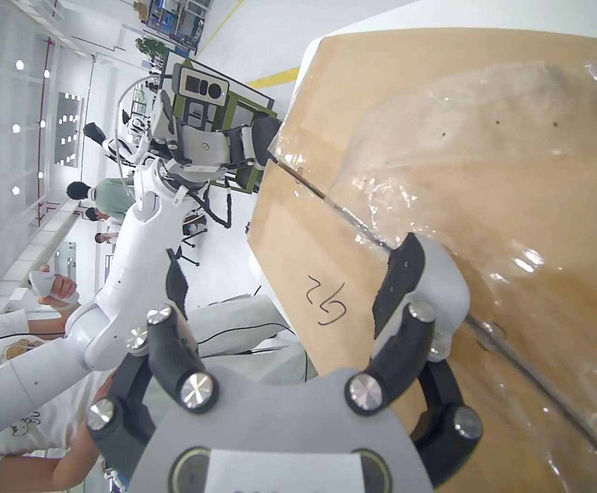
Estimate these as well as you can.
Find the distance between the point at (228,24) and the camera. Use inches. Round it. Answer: roughly 121 in
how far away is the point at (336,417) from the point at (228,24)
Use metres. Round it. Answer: roughly 4.47 m
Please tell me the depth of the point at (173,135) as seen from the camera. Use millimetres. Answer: roughly 205 mm
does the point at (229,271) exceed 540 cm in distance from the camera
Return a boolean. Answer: false
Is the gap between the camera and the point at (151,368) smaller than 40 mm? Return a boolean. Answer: false
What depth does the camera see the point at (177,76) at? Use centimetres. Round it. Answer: roughly 26 cm
